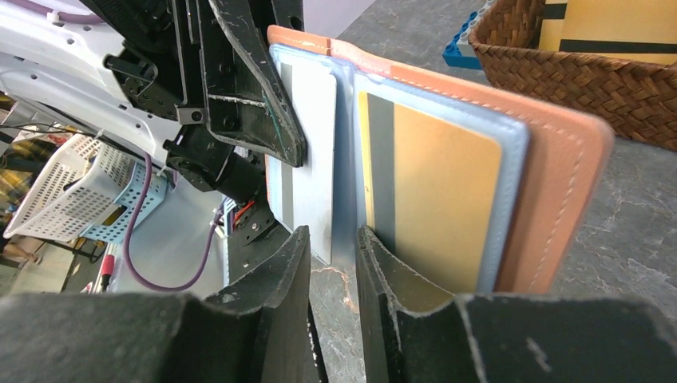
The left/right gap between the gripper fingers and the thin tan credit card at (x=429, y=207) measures 3.0 cm right.
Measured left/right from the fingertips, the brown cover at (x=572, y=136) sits 5.2 cm right.
